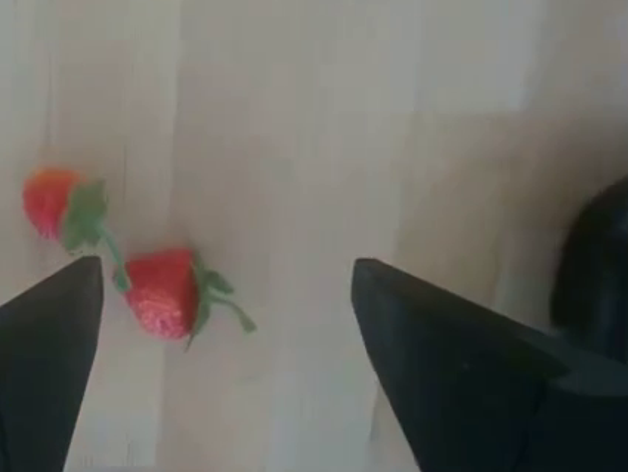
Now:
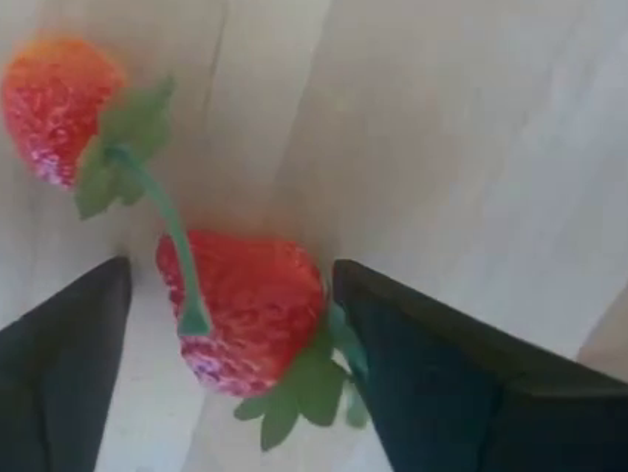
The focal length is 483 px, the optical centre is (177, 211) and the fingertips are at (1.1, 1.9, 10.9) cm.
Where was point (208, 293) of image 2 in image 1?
[141, 281]
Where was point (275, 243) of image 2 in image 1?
[177, 257]
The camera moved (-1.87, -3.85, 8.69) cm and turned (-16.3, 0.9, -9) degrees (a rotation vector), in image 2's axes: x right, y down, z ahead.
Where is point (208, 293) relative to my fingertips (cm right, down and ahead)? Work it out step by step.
In image 1: (141, 281)
Lens distortion: small
Corrected for the turn = (141, 281) rotated by (16.3, -0.9, 9) degrees = (134, 136)
Disparity in y = 136 - 293 = -157 px
Pixels from centre = 136 - 211 = -75 px
Depth = (focal length * move down - pixels from centre * move ahead) / disparity = (483 * (-3.85) - (-75) * 8.69) / (-157) = (-1859.55 - (-651.75)) / (-157) = -1207.8 / (-157) = 7.7 cm
Right of the camera = (x - centre x) * depth / focal length = (208 - 177) * 7.7 / 483 = 0.5 cm
Down from the camera = (y - centre y) * depth / focal length = (293 - 211) * 7.7 / 483 = 1.3 cm
From the fingertips = (right, down, depth) - fingertips = (0.5, 1.3, 7.7) - (1.1, 1.9, 10.9) = (-0.6, -0.6, -3.2) cm
Between the fingers? maybe
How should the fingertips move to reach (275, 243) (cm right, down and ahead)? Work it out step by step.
In image 1: (177, 257)
Lens distortion: small
Corrected for the turn = (177, 257) rotated by (16.3, -0.9, 9) degrees = (173, 118)
Disparity in y = 118 - 243 = -125 px
Pixels from centre = 118 - 211 = -93 px
Depth = (focal length * move down - pixels from centre * move ahead) / disparity = (483 * (-3.85) - (-93) * 8.69) / (-125) = (-1859.55 - (-808.17)) / (-125) = -1051.38 / (-125) = 8.4 cm
Right of the camera = (x - centre x) * depth / focal length = (275 - 177) * 8.4 / 483 = 1.7 cm
Down from the camera = (y - centre y) * depth / focal length = (243 - 211) * 8.4 / 483 = 0.6 cm
From the fingertips = (right, down, depth) - fingertips = (1.7, 0.6, 8.4) - (1.1, 1.9, 10.9) = (0.6, -1.3, -2.5) cm
Between the fingers? no
